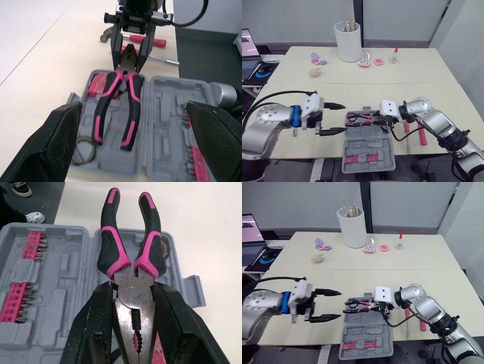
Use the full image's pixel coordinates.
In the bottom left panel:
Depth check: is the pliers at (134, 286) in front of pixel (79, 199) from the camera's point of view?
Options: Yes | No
Yes
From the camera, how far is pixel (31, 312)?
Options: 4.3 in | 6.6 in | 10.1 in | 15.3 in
6.6 in
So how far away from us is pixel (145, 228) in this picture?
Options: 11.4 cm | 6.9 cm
11.4 cm
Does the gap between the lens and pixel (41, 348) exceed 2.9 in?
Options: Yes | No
Yes
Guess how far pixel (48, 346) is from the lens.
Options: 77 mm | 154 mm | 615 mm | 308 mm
154 mm
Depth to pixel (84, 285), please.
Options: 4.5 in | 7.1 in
7.1 in
